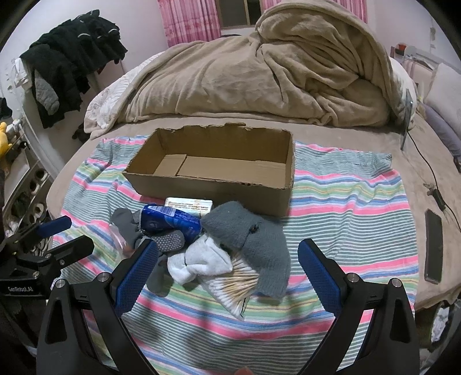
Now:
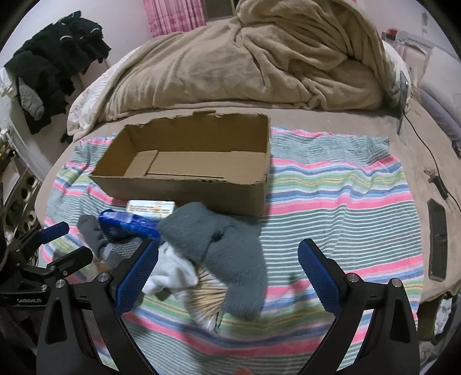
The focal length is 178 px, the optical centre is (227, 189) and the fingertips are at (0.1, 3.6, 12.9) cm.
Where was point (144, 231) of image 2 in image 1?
[186, 224]
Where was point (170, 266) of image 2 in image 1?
[210, 254]
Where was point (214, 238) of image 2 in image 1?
[251, 231]
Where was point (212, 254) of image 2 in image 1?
[249, 243]
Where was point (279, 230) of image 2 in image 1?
[297, 228]
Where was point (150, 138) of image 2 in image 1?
[180, 143]
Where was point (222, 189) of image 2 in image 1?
[254, 191]
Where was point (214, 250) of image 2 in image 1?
[252, 240]
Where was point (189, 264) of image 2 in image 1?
[225, 253]
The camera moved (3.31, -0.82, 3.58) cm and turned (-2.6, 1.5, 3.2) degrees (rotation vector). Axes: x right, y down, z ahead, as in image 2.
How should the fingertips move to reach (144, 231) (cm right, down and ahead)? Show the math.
Same point in image 1: (186, 224)
Lens distortion: too large to triangulate
Depth by eye ≈ 16.2 cm
Right of the camera ≈ -8.4 cm
Down from the camera ≈ 4.3 cm
From the fingertips = (right, down, depth) - fingertips = (-8.4, 4.3, 16.2) - (0.1, 3.6, 12.9) = (-8.5, 0.7, 3.3) cm
Between the fingers? no
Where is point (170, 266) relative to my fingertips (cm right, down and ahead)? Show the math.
Same point in image 1: (210, 254)
Lens distortion: too large to triangulate
Depth by eye ≈ 14.9 cm
Right of the camera ≈ -5.4 cm
Down from the camera ≈ 7.2 cm
From the fingertips = (right, down, depth) - fingertips = (-5.4, 7.2, 14.9) - (0.1, 3.6, 12.9) = (-5.5, 3.6, 2.0) cm
Between the fingers? no
